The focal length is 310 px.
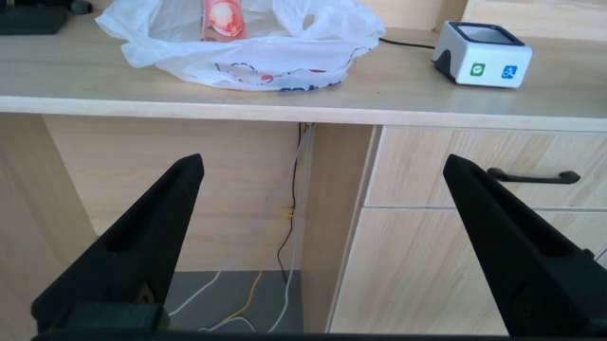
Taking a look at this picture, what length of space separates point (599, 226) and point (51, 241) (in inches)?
51.91

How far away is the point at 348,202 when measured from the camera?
51.2cm

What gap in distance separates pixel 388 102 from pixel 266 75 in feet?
0.507

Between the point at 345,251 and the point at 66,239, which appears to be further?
the point at 66,239

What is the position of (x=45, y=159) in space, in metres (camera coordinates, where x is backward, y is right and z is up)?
(-0.847, -0.710, 0.054)

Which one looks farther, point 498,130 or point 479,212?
point 498,130

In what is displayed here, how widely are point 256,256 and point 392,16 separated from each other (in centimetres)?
92.3

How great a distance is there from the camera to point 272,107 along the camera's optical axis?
0.356 metres

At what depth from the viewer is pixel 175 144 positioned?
35.62 inches

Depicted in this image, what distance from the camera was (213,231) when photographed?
1.134 meters

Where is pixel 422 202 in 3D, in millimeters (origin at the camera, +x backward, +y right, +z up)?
(-475, 185, -37)

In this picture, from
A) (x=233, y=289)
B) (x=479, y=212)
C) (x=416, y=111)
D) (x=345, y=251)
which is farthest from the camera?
(x=233, y=289)

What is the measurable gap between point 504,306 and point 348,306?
578 millimetres

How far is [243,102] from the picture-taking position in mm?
358

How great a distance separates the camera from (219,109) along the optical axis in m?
0.353

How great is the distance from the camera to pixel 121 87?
14.67 inches

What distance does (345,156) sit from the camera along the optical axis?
1.743 ft

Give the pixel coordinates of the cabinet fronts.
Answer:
(455, 247)
